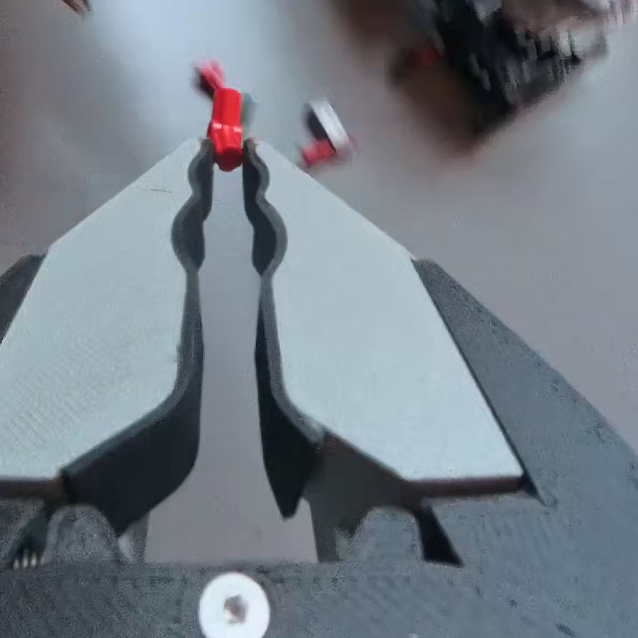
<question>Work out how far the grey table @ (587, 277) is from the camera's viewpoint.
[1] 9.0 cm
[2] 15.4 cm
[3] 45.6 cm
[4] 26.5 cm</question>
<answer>4</answer>
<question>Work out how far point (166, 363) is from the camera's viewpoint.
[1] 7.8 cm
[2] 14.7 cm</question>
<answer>1</answer>
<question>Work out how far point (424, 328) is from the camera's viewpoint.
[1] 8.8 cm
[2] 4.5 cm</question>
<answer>1</answer>
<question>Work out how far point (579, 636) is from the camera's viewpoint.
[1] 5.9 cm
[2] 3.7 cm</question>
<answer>1</answer>
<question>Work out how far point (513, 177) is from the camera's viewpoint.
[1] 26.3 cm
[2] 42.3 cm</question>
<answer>1</answer>
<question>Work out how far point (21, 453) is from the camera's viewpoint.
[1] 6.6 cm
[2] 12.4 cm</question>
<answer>1</answer>
